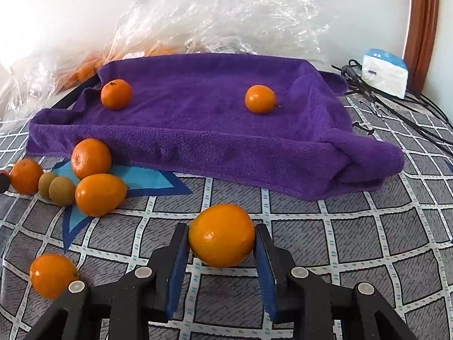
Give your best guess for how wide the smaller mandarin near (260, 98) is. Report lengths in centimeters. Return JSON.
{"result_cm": 3.3}
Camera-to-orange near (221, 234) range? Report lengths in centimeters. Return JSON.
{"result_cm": 10.0}
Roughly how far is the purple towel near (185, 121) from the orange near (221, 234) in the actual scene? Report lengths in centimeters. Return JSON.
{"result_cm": 15.9}
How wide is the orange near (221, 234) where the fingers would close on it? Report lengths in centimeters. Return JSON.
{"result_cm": 3.2}
